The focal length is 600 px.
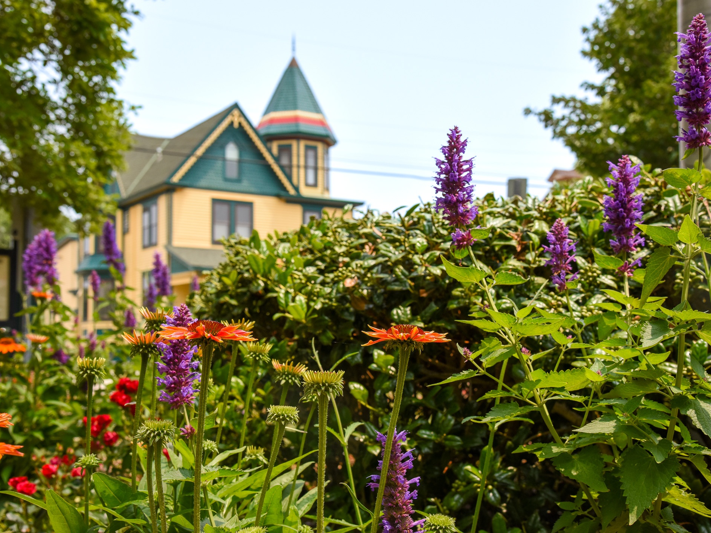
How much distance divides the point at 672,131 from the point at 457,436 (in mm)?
12540

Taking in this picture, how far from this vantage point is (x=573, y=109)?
15742 millimetres

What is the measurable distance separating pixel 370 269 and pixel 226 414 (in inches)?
34.2

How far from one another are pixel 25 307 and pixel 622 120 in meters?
13.2

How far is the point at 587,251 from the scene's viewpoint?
2.49 m

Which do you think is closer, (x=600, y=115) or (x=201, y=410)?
(x=201, y=410)

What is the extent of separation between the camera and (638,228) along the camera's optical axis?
2.26 meters

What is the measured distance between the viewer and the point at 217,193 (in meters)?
22.9

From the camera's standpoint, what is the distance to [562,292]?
2.12 m

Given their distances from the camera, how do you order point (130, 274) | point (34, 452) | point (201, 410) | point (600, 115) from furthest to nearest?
point (130, 274), point (600, 115), point (34, 452), point (201, 410)

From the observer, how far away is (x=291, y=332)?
9.48 ft

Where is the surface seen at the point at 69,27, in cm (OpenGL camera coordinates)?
(-518, 433, -1083)

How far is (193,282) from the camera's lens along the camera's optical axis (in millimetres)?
5568

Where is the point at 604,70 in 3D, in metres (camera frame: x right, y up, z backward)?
(6.47, 5.08, -15.74)

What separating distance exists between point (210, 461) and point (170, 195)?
2133 cm

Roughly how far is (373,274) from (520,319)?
38.2 inches

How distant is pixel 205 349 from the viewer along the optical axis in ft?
4.10

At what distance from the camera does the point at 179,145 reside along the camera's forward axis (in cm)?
2486

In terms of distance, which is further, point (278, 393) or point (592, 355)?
point (278, 393)

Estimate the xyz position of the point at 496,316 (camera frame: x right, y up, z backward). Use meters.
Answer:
(0.35, -0.12, -1.49)

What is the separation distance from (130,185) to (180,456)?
25022 mm

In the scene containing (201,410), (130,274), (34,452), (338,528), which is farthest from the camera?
(130,274)

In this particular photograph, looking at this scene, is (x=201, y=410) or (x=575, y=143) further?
(x=575, y=143)
